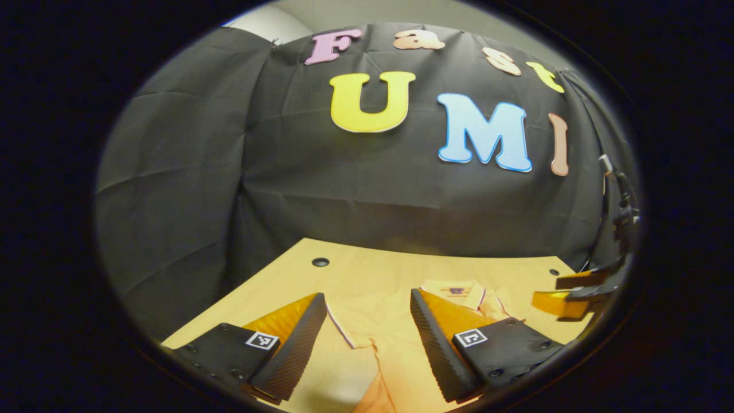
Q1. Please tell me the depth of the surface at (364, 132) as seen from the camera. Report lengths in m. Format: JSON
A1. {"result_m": 0.620}

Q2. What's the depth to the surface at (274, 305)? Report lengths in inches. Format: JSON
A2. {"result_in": 12.7}

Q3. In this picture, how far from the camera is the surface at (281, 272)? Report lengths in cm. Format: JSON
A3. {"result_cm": 45.5}

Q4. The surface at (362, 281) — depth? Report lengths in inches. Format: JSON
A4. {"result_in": 18.2}

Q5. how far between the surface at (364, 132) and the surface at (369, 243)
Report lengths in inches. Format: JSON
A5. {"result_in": 18.7}

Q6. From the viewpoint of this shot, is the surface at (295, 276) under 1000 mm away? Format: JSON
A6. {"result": true}

